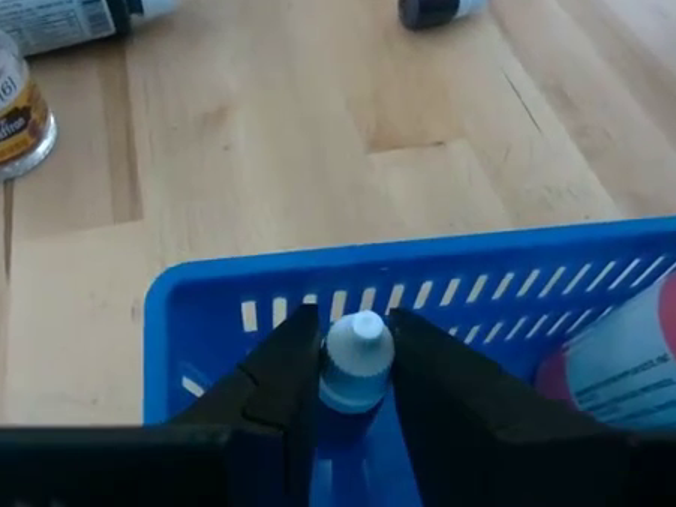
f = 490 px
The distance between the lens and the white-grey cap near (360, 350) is 9.2 cm.
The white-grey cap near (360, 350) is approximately 1.2 cm in width.
